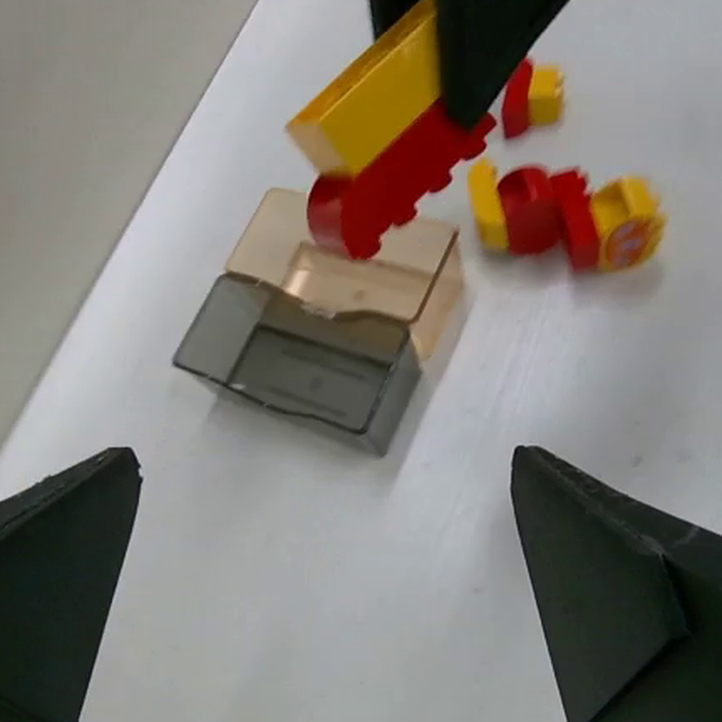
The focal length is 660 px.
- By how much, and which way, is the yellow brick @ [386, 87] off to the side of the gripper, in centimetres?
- Right: 1.8 centimetres.
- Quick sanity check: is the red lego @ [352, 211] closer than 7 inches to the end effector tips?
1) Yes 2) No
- 1)
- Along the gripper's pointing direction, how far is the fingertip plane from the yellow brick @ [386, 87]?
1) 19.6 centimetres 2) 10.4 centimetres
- 2)
